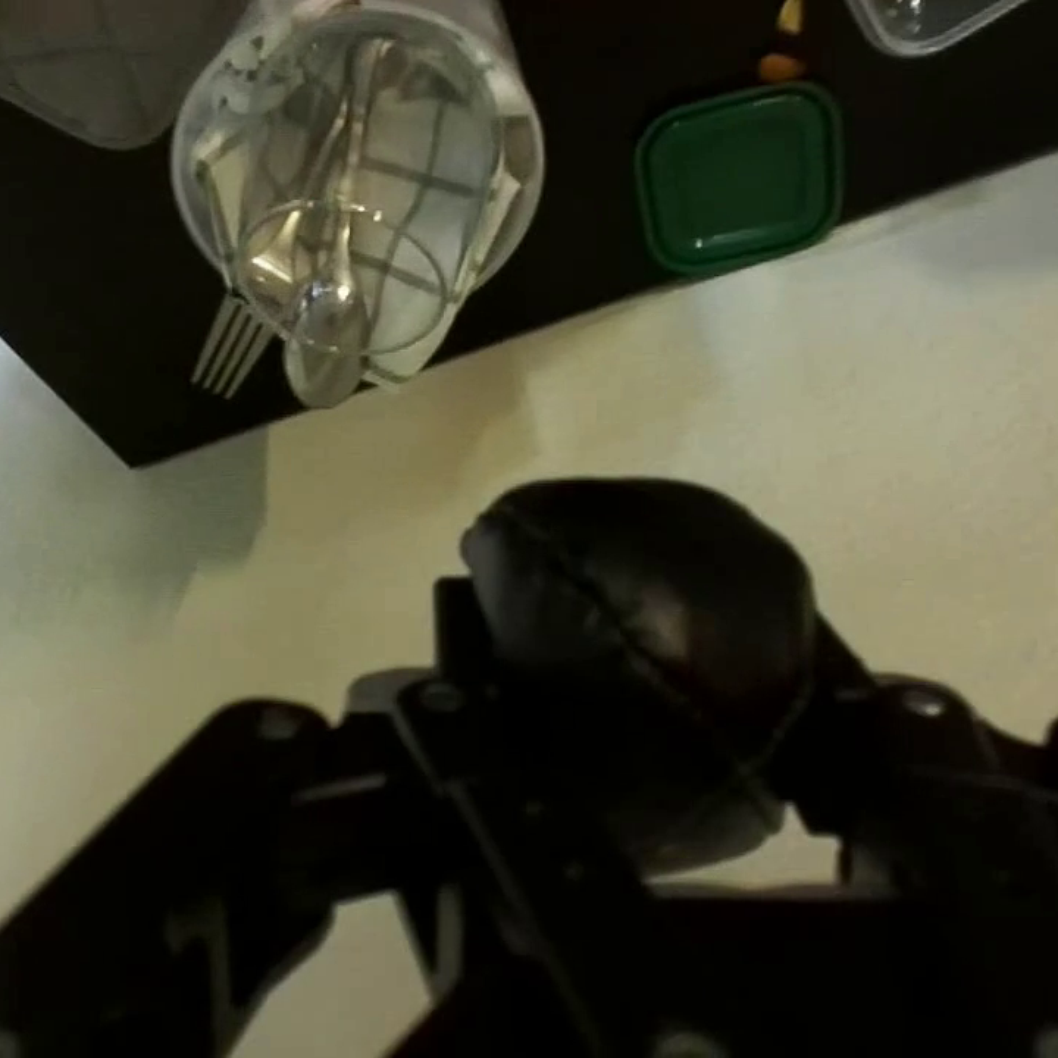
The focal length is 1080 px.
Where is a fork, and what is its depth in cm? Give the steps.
Pixel: (241, 335)
Edges: (212, 391), (251, 312)
Apparent span = sqrt((251 - 212)^2 + (391 - 312)^2) = 88 px
Actual span ≈ 3.7 cm
Depth = focal length * actual span / apparent span = 1080 * 3.7 / 88 = 45.4 cm
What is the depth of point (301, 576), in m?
0.567
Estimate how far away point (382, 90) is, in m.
0.420
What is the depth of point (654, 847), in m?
0.135
